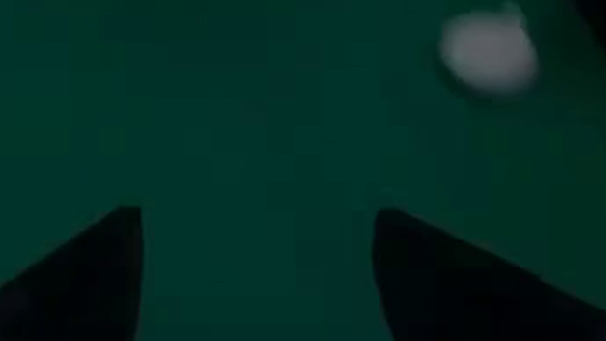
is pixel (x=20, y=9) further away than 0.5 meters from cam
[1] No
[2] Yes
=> [1] No
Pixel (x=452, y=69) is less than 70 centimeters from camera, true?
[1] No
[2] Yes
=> [2] Yes
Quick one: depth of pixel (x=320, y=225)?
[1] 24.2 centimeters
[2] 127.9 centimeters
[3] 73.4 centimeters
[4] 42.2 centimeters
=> [1] 24.2 centimeters
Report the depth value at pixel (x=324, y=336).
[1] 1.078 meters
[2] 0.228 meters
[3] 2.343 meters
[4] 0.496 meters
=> [2] 0.228 meters
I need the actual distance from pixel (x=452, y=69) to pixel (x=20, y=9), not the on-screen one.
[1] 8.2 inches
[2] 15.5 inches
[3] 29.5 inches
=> [1] 8.2 inches
